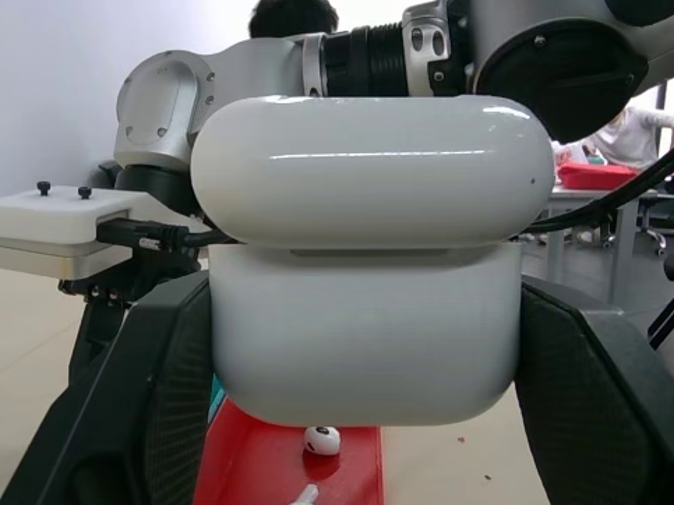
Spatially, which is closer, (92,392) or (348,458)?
(92,392)

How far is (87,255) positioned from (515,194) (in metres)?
0.17

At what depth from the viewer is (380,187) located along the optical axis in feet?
0.25

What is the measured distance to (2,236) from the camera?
0.20 meters

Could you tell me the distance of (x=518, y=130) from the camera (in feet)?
0.26

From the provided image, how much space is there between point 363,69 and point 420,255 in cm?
19.1

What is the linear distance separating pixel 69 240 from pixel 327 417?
143 mm

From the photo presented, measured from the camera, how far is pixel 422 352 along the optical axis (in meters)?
0.08

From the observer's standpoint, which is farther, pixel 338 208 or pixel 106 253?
pixel 106 253

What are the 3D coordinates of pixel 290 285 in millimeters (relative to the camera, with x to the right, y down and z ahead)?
(-7, 5, 85)

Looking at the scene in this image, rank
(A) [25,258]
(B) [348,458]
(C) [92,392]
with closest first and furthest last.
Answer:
(C) [92,392] < (A) [25,258] < (B) [348,458]

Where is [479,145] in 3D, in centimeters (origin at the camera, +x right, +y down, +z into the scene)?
(2.0, -1.5, 7.7)

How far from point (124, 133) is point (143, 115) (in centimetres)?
1.2

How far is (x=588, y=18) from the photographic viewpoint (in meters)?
0.23

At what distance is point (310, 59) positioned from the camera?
0.26 m

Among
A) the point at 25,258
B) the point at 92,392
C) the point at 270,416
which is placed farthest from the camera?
the point at 25,258

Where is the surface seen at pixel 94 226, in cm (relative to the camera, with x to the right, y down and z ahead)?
(-8.8, -0.9, 19.7)

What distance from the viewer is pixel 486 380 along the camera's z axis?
0.09 meters

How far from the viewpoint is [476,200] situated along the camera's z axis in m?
0.08

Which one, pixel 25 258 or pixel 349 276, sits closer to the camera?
pixel 349 276

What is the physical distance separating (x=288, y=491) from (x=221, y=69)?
205 millimetres

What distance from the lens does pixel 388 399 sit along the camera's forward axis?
8.6 cm

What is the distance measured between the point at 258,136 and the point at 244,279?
0.02m
